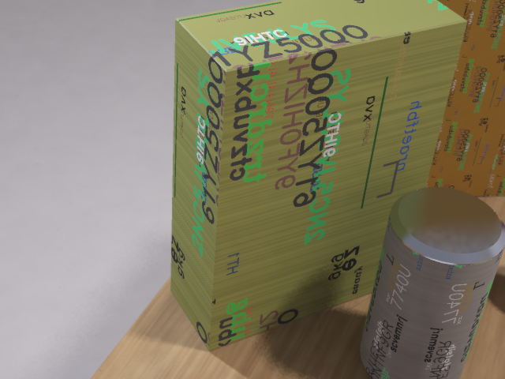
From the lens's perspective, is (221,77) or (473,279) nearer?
(221,77)

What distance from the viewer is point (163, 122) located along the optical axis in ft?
6.717

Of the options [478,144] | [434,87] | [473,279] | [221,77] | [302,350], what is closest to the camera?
[221,77]

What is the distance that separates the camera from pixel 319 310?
1.907 feet

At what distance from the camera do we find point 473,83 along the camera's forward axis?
0.628m

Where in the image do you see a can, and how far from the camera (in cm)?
(431,284), 46.7 cm

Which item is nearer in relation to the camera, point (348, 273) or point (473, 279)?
point (473, 279)

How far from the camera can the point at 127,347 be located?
0.546 meters

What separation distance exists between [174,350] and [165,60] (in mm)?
1803

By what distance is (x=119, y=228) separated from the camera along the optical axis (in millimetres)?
1733

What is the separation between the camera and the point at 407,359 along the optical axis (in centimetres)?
50.6

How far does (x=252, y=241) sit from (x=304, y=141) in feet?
0.230

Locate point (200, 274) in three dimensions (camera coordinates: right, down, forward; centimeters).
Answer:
(-3.2, 5.3, 52.6)

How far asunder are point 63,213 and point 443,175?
1.208m

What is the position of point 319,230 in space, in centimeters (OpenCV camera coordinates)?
(4.2, 2.5, 53.0)

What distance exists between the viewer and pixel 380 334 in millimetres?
511

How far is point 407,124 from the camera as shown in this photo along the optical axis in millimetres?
511

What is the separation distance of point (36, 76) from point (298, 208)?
178.5 centimetres
